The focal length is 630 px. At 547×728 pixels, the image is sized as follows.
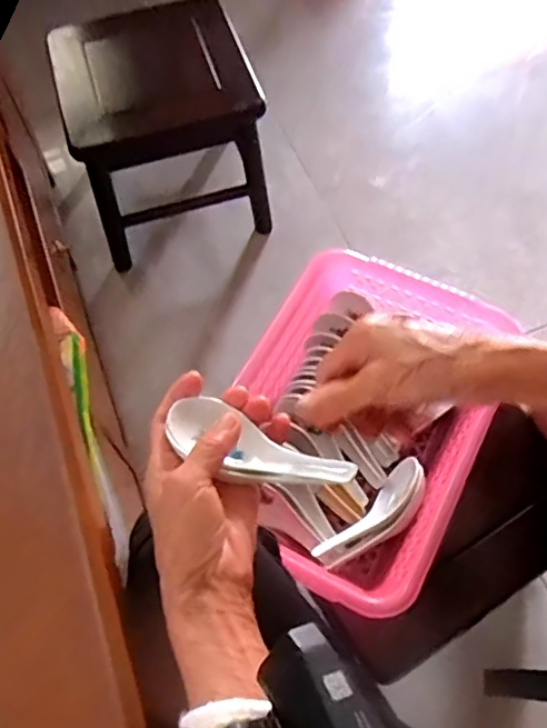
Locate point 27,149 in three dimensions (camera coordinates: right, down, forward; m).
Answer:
(-0.392, -0.341, 0.996)

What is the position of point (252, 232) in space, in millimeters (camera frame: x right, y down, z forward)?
(-35, -221, 1056)

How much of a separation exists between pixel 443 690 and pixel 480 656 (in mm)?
62

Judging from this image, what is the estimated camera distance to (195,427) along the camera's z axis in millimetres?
407

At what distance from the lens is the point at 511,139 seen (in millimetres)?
1171

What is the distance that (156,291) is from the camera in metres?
1.064

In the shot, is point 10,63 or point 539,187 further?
point 10,63

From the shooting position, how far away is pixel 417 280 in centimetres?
62.6

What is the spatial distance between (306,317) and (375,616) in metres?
0.297

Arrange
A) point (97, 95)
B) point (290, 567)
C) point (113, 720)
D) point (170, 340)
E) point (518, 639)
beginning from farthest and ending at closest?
point (170, 340)
point (97, 95)
point (518, 639)
point (290, 567)
point (113, 720)

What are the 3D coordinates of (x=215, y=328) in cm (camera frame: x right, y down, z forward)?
(-9.6, -5.8, 102.8)

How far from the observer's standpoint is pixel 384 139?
116.8 centimetres

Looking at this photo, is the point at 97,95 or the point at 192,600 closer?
the point at 192,600

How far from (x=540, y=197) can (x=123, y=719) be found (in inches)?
42.50

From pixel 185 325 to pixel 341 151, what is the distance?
0.435m

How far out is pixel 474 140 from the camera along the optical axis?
116.9cm

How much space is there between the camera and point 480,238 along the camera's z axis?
42.91 inches

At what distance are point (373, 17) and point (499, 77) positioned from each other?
476 mm

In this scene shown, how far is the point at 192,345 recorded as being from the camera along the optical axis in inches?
40.18

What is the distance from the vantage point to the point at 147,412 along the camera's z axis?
3.213ft

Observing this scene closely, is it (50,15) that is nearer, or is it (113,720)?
(113,720)

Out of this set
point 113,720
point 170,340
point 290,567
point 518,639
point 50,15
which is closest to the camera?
point 113,720

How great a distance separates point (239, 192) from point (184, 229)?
13.3 centimetres
